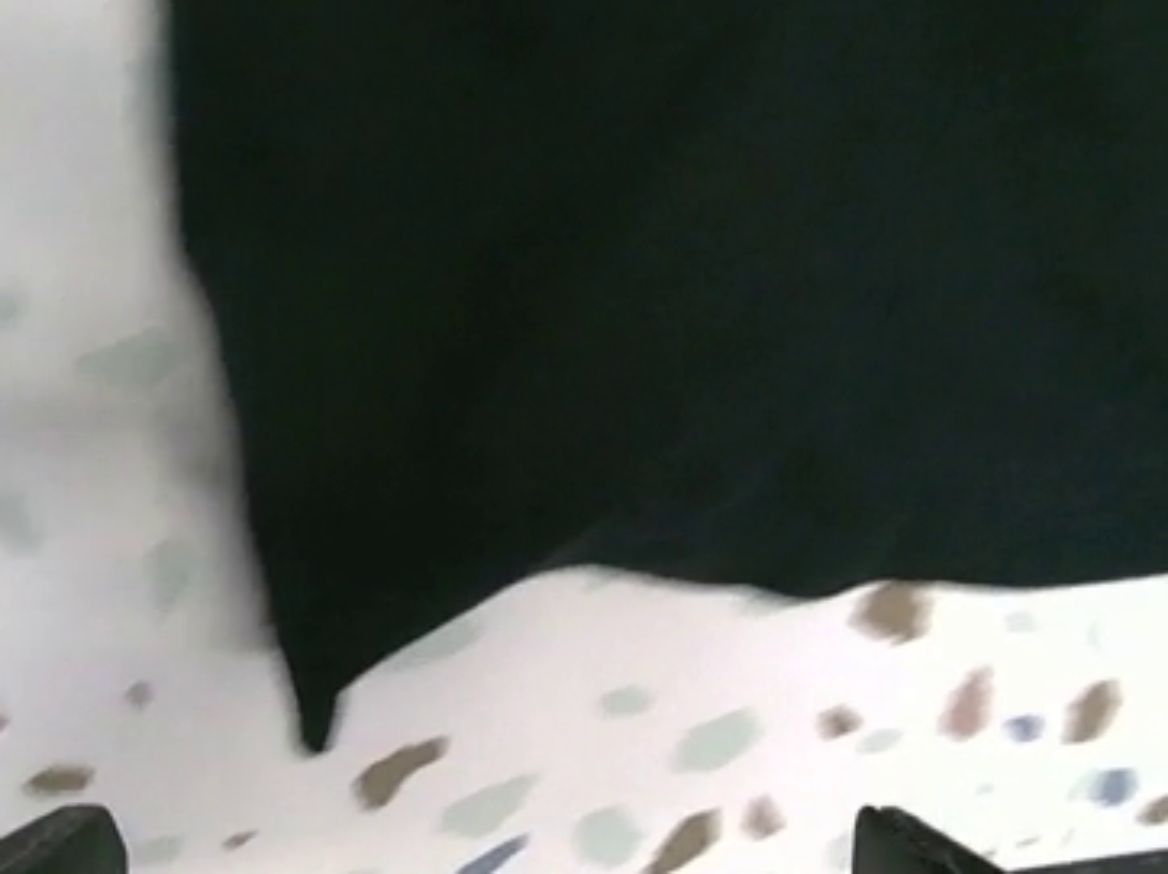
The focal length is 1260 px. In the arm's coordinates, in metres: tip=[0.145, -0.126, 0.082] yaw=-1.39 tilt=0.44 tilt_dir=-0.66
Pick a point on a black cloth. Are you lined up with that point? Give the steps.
Black cloth: at (792, 214)
Where the gripper would land: (347, 544)
Gap right in the image ≈ 0.077 m
Gap up in the image ≈ 0.048 m
Image right, in the arm's axes = (cos(yaw), sin(yaw)) = (cos(-1.39), sin(-1.39)) = (0.180, -0.984)
Image up, in the arm's axes = (-sin(yaw), cos(yaw)) = (0.984, 0.180)
Move = gap right · image right + gap up · image up = 0.077 · (0.180, -0.984) + 0.048 · (0.984, 0.180) = (0.061, -0.067) m
Target = tip + move = (0.145, -0.126) + (0.061, -0.067) = (0.206, -0.193) m
Length of the move = √(0.061² + (-0.067)²) = 0.091 m
Lined up (within 0.02 m)? 0.091 ≥ 0.02, so no
